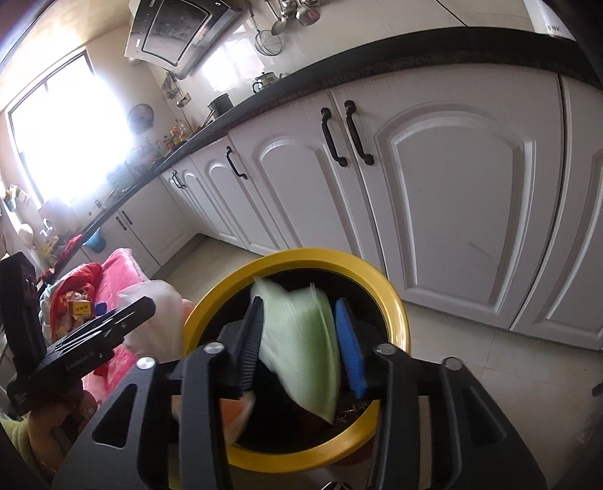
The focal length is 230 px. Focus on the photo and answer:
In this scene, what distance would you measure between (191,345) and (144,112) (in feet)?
7.98

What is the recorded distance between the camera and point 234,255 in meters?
1.46

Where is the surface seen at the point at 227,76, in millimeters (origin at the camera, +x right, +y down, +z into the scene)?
(-461, -1092, 1131)

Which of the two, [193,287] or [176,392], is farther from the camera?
[193,287]

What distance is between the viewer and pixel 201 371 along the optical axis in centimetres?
6.2

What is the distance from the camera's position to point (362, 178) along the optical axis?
0.45 meters

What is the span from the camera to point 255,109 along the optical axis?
468 mm

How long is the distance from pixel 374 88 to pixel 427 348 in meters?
0.65

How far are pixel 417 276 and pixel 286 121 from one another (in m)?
0.49

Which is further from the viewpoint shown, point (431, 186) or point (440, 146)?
point (431, 186)

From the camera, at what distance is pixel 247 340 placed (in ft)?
0.29

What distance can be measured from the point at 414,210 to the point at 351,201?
0.15 m

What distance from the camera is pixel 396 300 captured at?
204 mm

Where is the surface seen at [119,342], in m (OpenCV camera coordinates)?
(-0.138, 0.073, 0.125)

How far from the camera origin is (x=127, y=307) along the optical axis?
0.15m

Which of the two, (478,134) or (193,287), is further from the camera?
(193,287)

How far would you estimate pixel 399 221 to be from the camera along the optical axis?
18.11 inches
